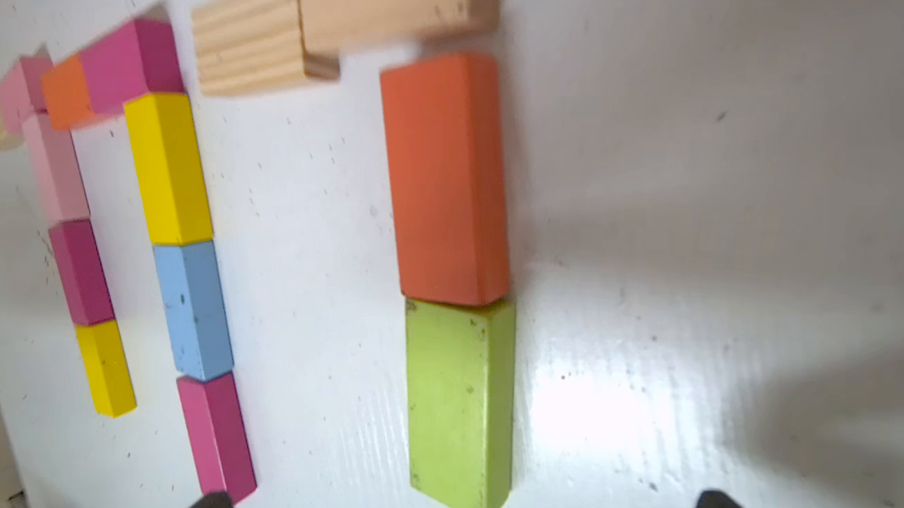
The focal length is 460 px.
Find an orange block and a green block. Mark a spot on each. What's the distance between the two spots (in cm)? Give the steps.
Orange block: pixel (448, 174), depth: about 12.1 cm
Green block: pixel (459, 406), depth: about 13.4 cm
Offset across the image: about 6.1 cm
Depth offset = 13.4 - 12.1 = 1.3 cm
Straight-line distance = sqrt(offset across the image^2 + depth offset^2) = sqrt(6.1^2 + 1.3^2) = 6.2 cm
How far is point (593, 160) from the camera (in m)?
0.12
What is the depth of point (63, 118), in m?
0.25
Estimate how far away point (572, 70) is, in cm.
11.4
